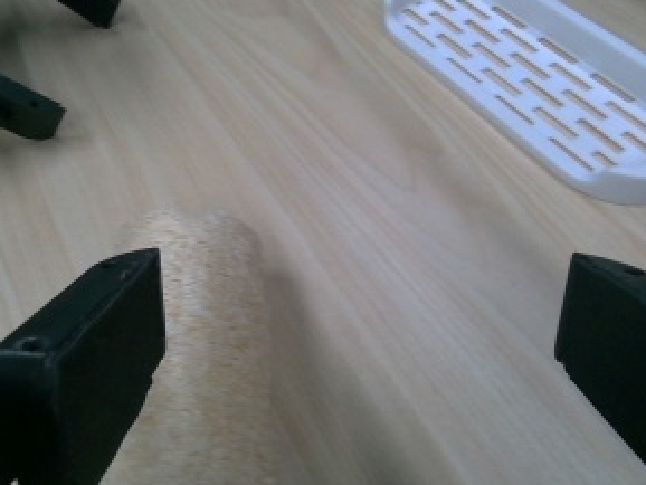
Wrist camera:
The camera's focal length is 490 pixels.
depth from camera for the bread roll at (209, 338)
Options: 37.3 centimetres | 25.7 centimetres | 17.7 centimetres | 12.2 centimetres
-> 12.2 centimetres
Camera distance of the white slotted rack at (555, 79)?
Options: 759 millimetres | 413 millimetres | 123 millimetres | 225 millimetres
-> 225 millimetres
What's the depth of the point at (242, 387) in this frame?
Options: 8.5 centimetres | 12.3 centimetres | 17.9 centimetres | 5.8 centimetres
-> 12.3 centimetres
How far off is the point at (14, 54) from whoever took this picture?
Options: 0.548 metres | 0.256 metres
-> 0.256 metres
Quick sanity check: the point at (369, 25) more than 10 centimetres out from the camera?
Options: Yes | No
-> Yes
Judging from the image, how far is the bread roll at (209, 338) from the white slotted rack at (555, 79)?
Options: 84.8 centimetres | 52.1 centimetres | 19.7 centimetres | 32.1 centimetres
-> 19.7 centimetres
